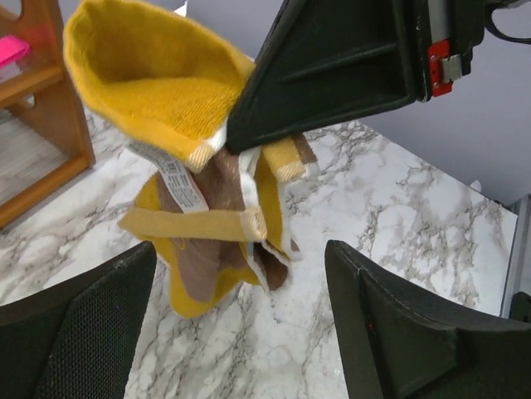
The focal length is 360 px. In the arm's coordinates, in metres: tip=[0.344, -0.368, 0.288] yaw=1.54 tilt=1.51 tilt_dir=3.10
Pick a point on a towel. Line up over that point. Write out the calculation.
Towel: at (159, 74)
Spot straight below the gripper: (193, 378)
Offset right in the picture: about -0.045 m
Offset up in the picture: about 0.082 m
Picture right, in the arm's axes = (cos(yaw), sin(yaw)) = (cos(1.54), sin(1.54)) = (0.031, 1.000)
Picture up, in the arm's axes = (-sin(yaw), cos(yaw)) = (-1.000, 0.031)
Move = offset right * picture right + offset up * picture up = -0.045 * (0.031, 1.000) + 0.082 * (-1.000, 0.031) = (-0.083, -0.042) m
Target = tip + move = (0.344, -0.368) + (-0.083, -0.042) = (0.261, -0.410) m
Length of the move = sqrt((-0.083)^2 + (-0.042)^2) = 0.093 m
Lined up before moving (within 0.02 m)? 0.093 >= 0.02, so no
